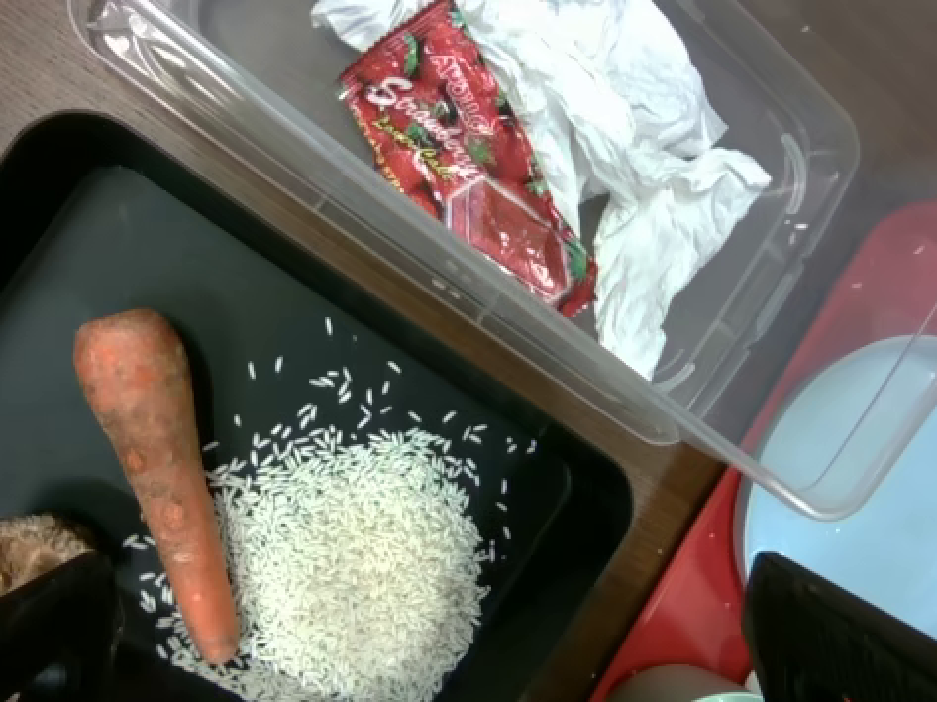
Horizontally speaking, is the carrot seen at (129, 350) right of the tool tip?
No.
How much distance separates the camera from the carrot seen at (129, 350)?
Estimated at 22.5 centimetres.
Looking at the image, how far left or right of the fingertips is the red wrapper seen at (424, 98)?
0.4 centimetres to the left to line up with the red wrapper seen at (424, 98).
